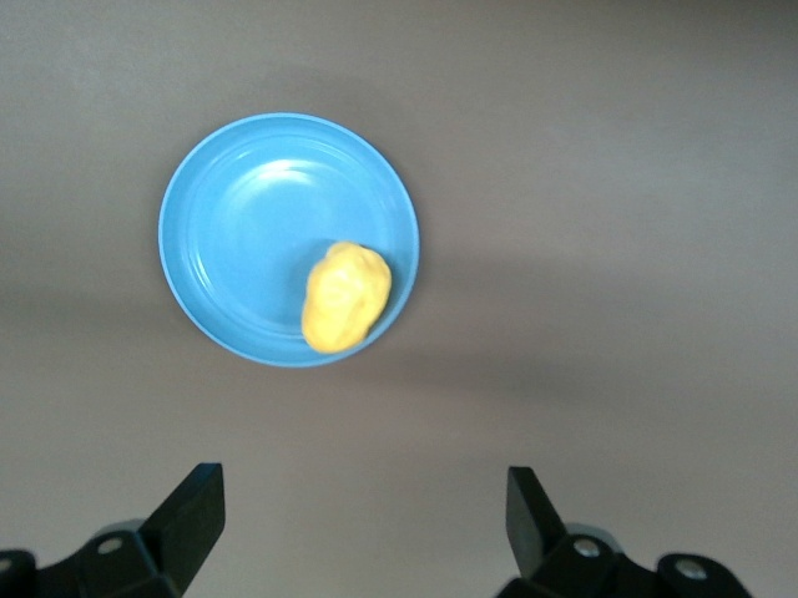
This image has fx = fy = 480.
| Own-frame vertical fingertip shift toward the potato | up |
| required lateral move for the potato | left |
| the potato forward separation from the jaw tips along the tool axis | 0.198 m |
